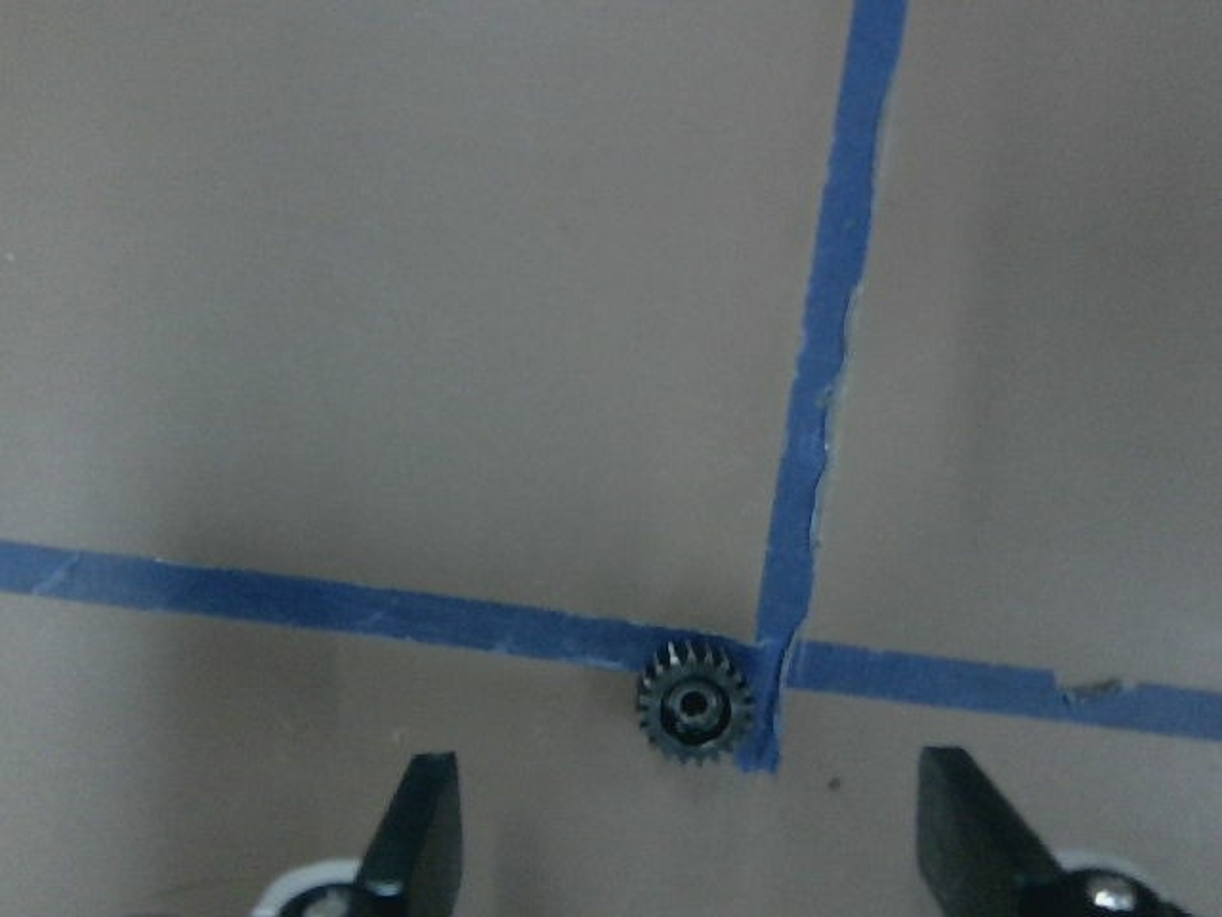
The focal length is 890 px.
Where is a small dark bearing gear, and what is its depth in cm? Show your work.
Pixel: (694, 696)
Edges: (651, 660), (735, 744)
Size in the image = √((735 − 651)² + (744 − 660)²) = 119 px
Real size ≈ 2.2 cm
Distance = focal length × real size ÷ size in the image = 890 × 2.2 ÷ 119 = 16.5 cm
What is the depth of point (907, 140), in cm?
16.1
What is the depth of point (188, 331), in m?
0.165
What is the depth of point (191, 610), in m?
0.172
